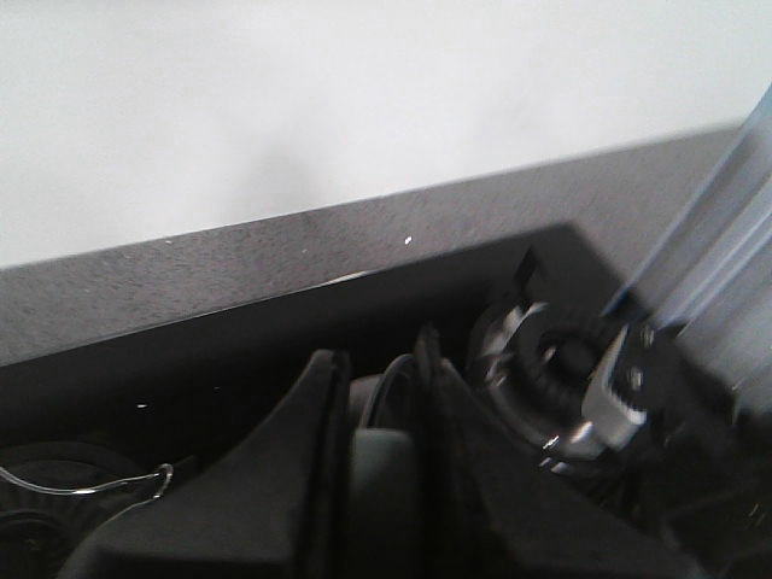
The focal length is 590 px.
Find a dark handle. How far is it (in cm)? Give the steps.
Location: (386, 484)
Edge pixels: (348, 503), (420, 503)
Size in pixels = 420 - 348 = 72 px
Real size ≈ 1.1 cm
Depth = focal length · real size / size in pixels = 590 · 1.1 / 72 = 9.0 cm
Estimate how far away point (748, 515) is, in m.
0.268
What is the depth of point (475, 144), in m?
0.669
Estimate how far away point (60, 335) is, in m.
0.473
